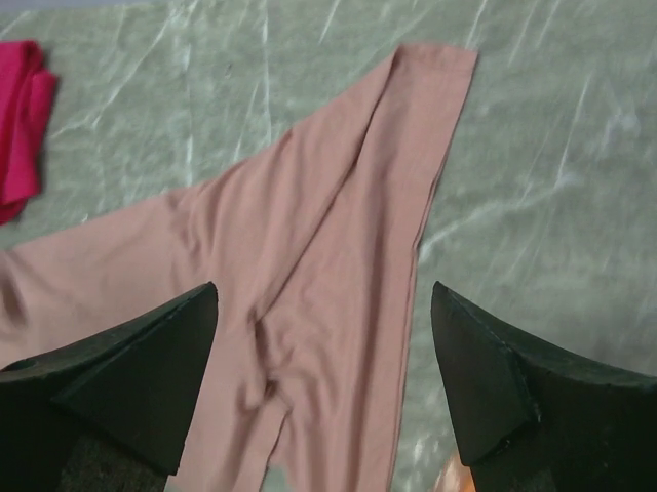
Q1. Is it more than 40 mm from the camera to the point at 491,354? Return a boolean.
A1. true

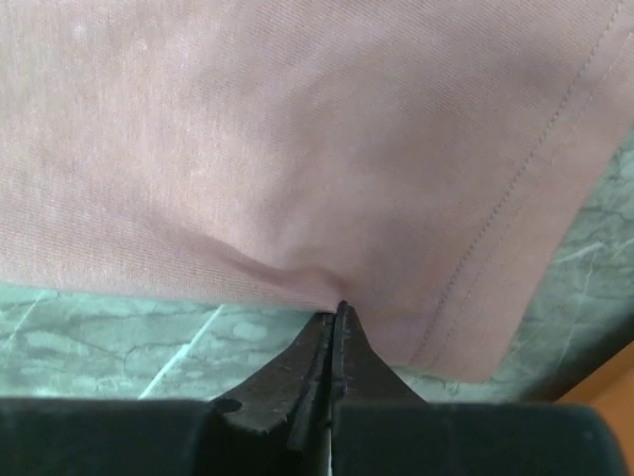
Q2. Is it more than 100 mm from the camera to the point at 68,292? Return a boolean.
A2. true

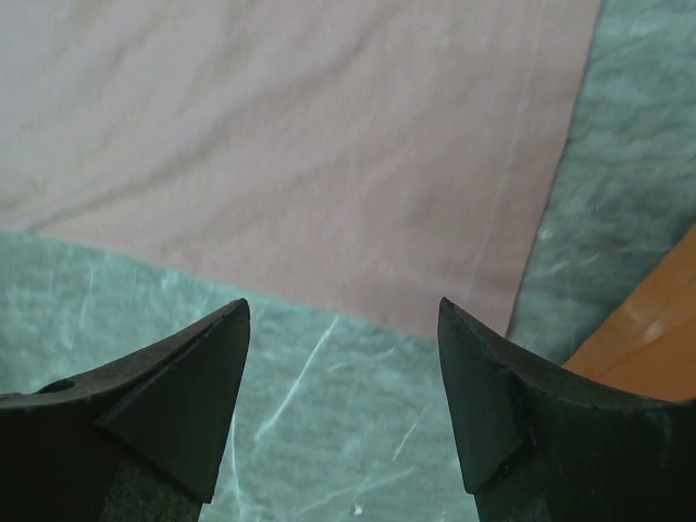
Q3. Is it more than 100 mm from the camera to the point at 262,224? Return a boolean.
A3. true

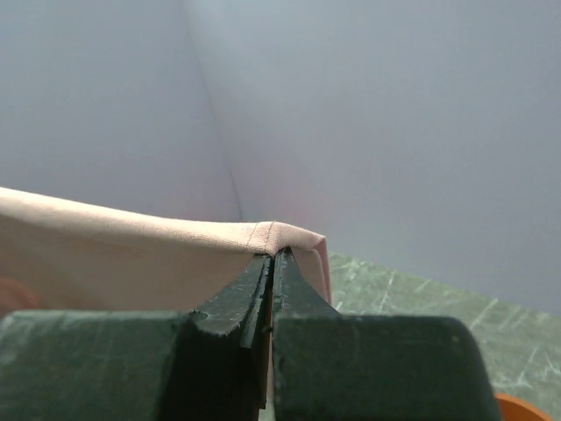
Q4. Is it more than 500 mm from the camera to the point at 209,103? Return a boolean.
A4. true

